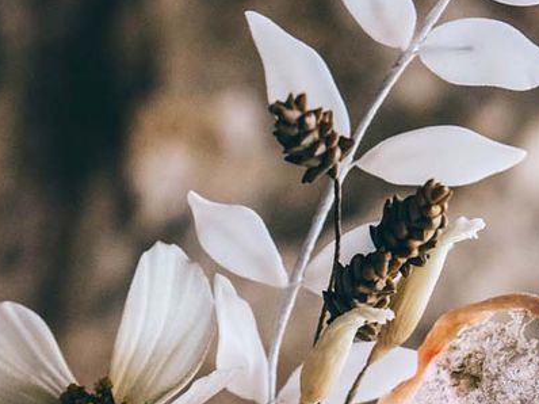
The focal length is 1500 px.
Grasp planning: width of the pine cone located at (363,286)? 0.6 inches.
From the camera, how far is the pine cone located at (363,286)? 13.4 inches.
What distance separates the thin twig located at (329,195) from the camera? 14.1 inches.
